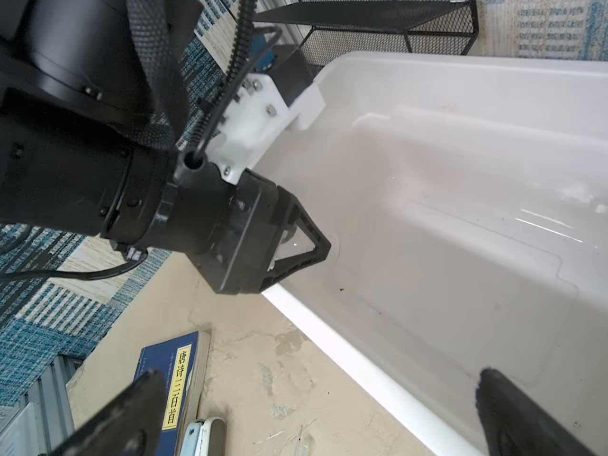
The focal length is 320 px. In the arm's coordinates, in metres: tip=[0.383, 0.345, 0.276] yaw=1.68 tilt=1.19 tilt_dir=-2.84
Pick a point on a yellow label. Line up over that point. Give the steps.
Yellow label: at (180, 374)
Spot straight below the gripper: (395, 428)
Offset right in the picture ≈ -0.319 m
Offset up in the picture ≈ 0.090 m
Picture right, in the arm's axes = (cos(yaw), sin(yaw)) = (cos(1.68), sin(1.68)) = (-0.109, 0.994)
Picture up, in the arm's axes = (-sin(yaw), cos(yaw)) = (-0.994, -0.109)
Move = offset right × picture right + offset up × picture up = -0.319 × (-0.109, 0.994) + 0.090 × (-0.994, -0.109) = (-0.055, -0.327) m
Target = tip + move = (0.383, 0.345) + (-0.055, -0.327) = (0.328, 0.018) m
Length of the move = √((-0.055)² + (-0.327)²) = 0.332 m
Lined up to begin with (within 0.02 m)? 0.332 ≥ 0.02, so no
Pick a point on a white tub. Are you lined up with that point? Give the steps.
White tub: at (546, 208)
Spot straight below the gripper: (395, 428)
Offset right in the picture ≈ 0.142 m
Offset up in the picture ≈ 0.175 m
Picture right, in the arm's axes = (cos(yaw), sin(yaw)) = (cos(1.68), sin(1.68)) = (-0.109, 0.994)
Picture up, in the arm's axes = (-sin(yaw), cos(yaw)) = (-0.994, -0.109)
Move = offset right × picture right + offset up × picture up = 0.142 × (-0.109, 0.994) + 0.175 × (-0.994, -0.109) = (-0.189, 0.122) m
Target = tip + move = (0.383, 0.345) + (-0.189, 0.122) = (0.194, 0.467) m
Length of the move = √((-0.189)² + 0.122²) = 0.225 m
Lined up (within 0.02 m)? 0.225 ≥ 0.02, so no
